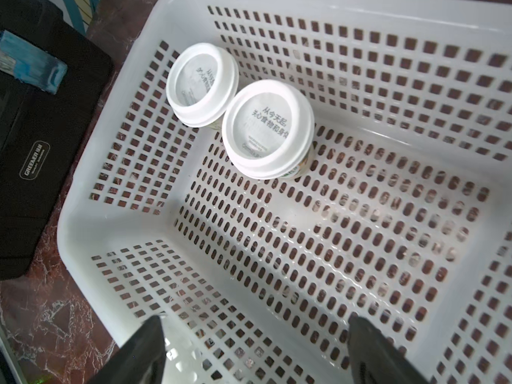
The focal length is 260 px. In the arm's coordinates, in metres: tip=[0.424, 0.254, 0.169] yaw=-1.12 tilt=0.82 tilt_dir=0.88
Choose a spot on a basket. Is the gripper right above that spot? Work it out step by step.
Basket: at (448, 227)
Spot straight below the gripper: (323, 289)
Gap right in the image ≈ 0.097 m
Gap up in the image ≈ 0.046 m
Image right, in the arm's axes = (cos(yaw), sin(yaw)) = (cos(-1.12), sin(-1.12)) = (0.436, -0.900)
Image up, in the arm's axes = (-sin(yaw), cos(yaw)) = (0.900, 0.436)
Move = gap right × image right + gap up × image up = 0.097 × (0.436, -0.900) + 0.046 × (0.900, 0.436) = (0.084, -0.067) m
New position = tip + move = (0.424, 0.254) + (0.084, -0.067) = (0.508, 0.187) m
Length of the move = √(0.084² + (-0.067)²) = 0.107 m
Lined up (within 0.02 m)? 0.107 ≥ 0.02, so no
